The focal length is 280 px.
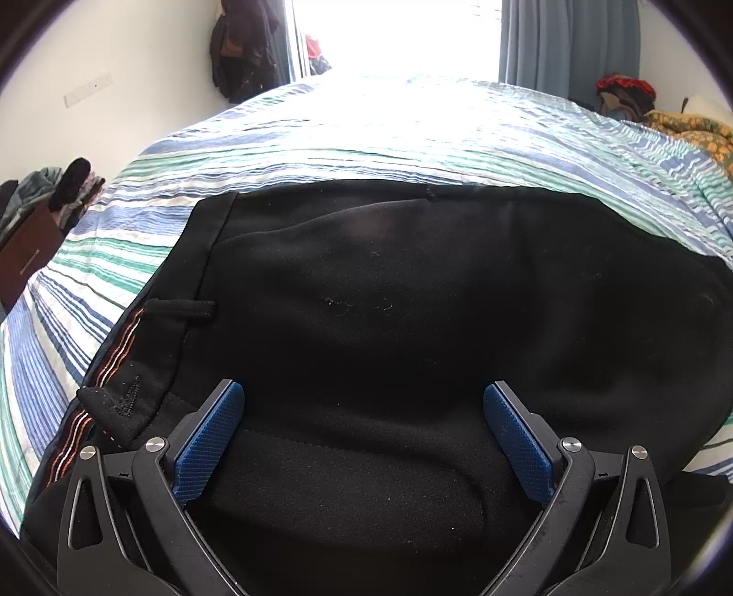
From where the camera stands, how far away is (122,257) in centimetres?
17.6

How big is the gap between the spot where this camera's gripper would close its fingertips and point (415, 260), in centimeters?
6.1

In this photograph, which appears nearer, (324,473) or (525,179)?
(324,473)

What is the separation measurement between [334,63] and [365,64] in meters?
0.323

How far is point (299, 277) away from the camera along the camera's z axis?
0.434ft

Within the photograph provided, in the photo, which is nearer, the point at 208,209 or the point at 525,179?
the point at 208,209

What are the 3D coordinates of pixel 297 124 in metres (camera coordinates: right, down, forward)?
(-0.110, -0.299, 0.397)

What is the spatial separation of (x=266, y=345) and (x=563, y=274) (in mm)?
153

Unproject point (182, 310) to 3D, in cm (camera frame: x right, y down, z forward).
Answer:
(-9.6, 0.4, 12.7)

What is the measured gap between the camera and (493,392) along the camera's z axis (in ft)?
0.314

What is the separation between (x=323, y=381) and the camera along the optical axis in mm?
109

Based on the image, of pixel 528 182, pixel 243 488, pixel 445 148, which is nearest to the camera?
pixel 243 488

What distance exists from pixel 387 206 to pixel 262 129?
37.9 cm

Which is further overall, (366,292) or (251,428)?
(366,292)

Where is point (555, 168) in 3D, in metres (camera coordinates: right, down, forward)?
(0.240, -0.166, 0.260)

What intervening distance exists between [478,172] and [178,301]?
0.274 metres

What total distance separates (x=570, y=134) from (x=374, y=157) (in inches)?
23.73

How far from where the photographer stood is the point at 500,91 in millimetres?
835

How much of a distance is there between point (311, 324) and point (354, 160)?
21.8 centimetres

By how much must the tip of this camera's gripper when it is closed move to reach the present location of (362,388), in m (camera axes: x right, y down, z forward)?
(0.000, -0.001, -0.023)

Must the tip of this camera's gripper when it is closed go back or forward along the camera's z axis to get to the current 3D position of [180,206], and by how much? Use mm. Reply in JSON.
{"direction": "forward", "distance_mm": 98}

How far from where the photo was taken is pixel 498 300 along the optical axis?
0.392 ft

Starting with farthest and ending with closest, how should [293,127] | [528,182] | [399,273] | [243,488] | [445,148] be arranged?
[293,127] → [445,148] → [528,182] → [399,273] → [243,488]

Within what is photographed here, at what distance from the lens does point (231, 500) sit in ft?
0.233

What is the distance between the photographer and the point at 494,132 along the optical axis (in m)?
0.358

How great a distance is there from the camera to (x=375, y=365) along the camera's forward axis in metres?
0.110

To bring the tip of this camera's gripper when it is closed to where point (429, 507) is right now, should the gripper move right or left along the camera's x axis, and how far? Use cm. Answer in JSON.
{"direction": "right", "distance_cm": 2.3}
